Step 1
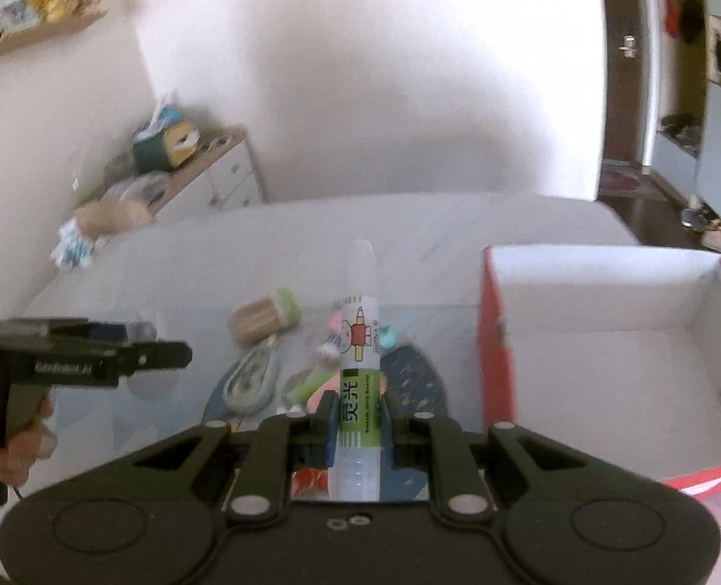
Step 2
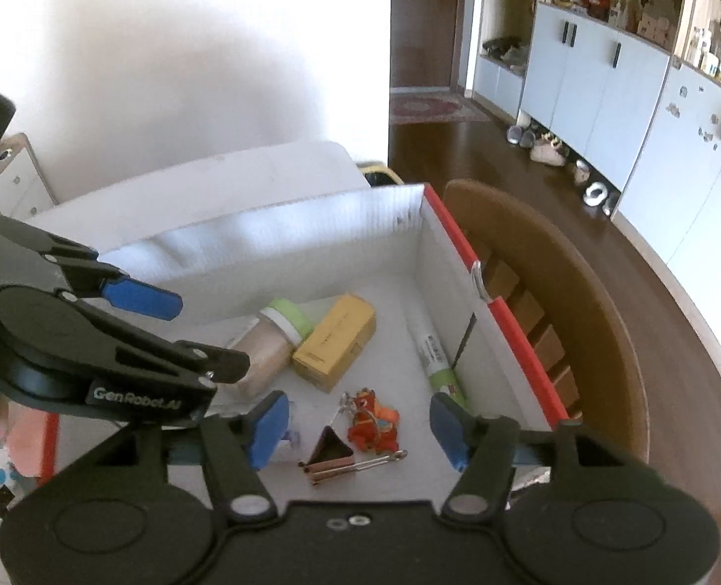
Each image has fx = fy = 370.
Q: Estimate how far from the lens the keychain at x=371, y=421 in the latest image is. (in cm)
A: 23
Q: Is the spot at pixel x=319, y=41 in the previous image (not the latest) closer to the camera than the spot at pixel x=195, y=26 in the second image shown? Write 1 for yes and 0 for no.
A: 0
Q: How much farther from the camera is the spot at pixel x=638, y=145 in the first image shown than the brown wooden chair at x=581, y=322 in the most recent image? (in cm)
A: 176
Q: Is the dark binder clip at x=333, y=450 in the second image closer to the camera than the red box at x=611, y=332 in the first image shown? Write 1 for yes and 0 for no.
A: 1
